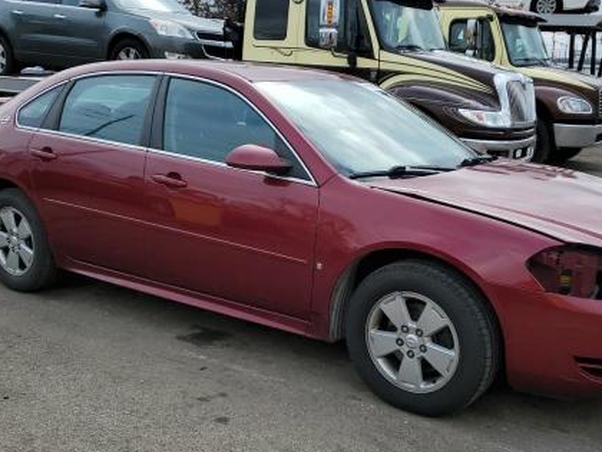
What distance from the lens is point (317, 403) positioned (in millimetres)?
3770

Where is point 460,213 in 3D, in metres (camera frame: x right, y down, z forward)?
(0.71, -0.06, 3.55)

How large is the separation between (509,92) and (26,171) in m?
6.26

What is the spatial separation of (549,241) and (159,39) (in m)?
7.60

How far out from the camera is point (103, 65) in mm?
5143

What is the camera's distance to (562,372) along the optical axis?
333 centimetres

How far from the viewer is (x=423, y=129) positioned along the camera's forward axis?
4917 mm

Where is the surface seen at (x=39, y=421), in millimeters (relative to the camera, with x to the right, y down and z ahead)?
(-1151, 859, 3550)

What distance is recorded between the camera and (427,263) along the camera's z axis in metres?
3.61

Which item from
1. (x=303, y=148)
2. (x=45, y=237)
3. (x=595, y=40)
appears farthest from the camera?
(x=595, y=40)

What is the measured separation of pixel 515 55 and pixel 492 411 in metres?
9.06

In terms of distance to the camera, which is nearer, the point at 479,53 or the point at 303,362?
the point at 303,362

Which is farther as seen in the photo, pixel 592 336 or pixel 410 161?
pixel 410 161

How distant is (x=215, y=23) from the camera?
10.9 metres

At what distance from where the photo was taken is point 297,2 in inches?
377

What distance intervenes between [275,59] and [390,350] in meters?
6.68

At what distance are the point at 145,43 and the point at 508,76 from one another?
4.49 metres

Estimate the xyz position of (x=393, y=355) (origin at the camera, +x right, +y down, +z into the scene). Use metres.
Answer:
(0.43, 0.60, 3.72)

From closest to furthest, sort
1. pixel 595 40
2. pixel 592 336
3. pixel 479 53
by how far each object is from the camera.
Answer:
pixel 592 336 → pixel 479 53 → pixel 595 40

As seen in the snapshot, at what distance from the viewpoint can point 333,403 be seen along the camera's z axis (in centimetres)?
378

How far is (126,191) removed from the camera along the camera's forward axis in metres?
4.62

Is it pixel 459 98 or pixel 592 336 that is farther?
pixel 459 98

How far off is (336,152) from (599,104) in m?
9.20
